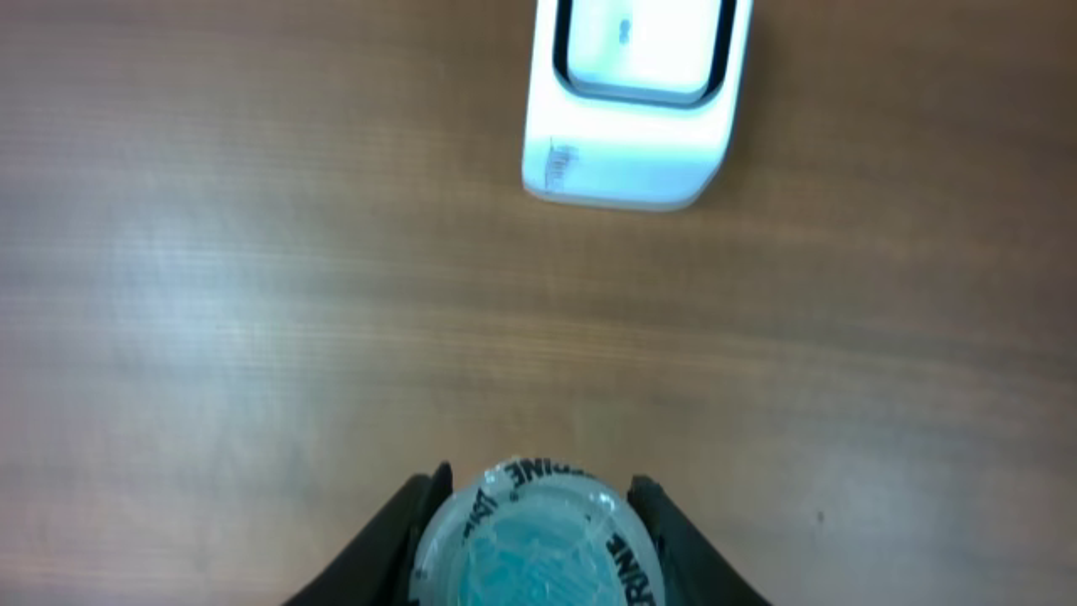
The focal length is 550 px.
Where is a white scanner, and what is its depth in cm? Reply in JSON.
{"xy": [636, 59], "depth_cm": 22.7}
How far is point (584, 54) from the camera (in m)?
0.226
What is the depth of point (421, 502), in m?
0.081
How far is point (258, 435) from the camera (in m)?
0.268
